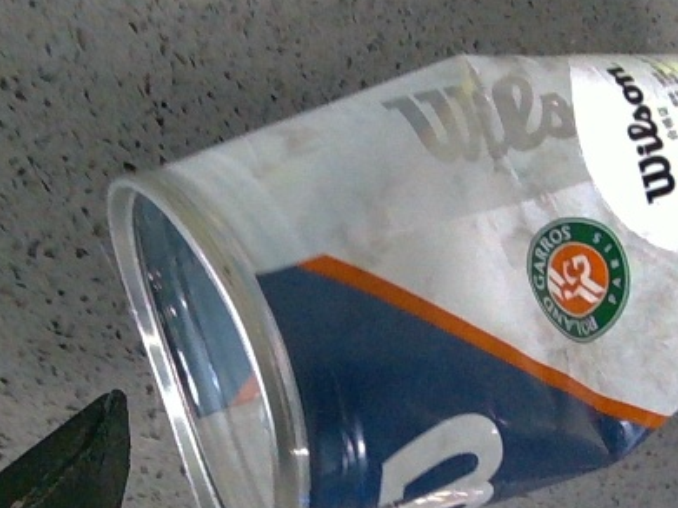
Quick one: depth of the surface at [324, 98]? Tell me briefly.
=> 18.5 centimeters.
Can you tell how far the surface at [160, 347] is from the camera? Tell me briefly.
=> About 15.4 centimeters.
How far from the surface at [324, 98] is the surface at [160, 347]? Answer in a sentence.
=> The distance is about 7.8 centimeters.
What's the range from the camera to the surface at [0, 378]? Tell me briefly.
=> Somewhere near 14.6 centimeters.
